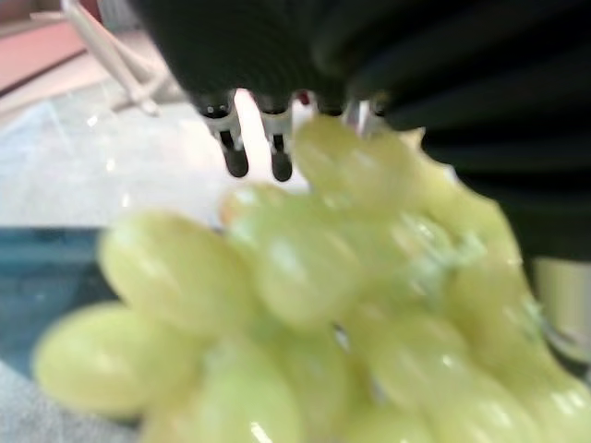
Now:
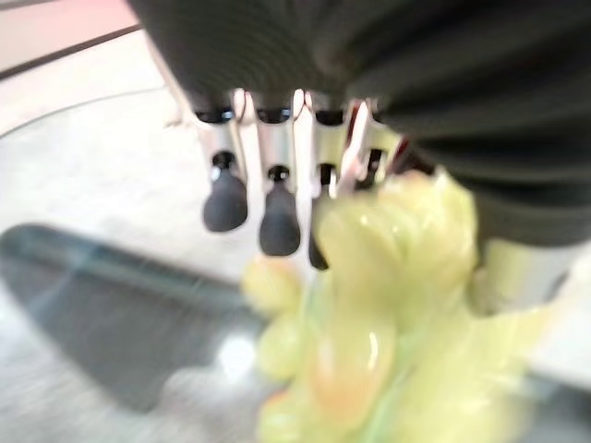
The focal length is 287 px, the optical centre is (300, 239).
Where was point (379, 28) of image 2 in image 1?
on the gripper
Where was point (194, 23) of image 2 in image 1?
on the gripper
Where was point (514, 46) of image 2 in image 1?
on the gripper
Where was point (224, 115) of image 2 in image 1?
on the gripper
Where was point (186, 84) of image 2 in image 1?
on the gripper
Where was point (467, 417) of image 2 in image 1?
out of view
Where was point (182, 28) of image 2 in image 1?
on the gripper
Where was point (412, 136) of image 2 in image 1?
on the gripper
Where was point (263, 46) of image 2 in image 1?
on the gripper
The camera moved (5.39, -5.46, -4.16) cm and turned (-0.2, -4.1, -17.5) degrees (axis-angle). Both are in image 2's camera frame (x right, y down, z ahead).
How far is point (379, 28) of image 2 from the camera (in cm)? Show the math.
In image 1: it moves with the camera, so can't triangulate
Depth by eye ≈ 4.8 cm
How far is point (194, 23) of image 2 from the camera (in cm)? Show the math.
In image 1: it moves with the camera, so can't triangulate
Depth by eye ≈ 6.2 cm
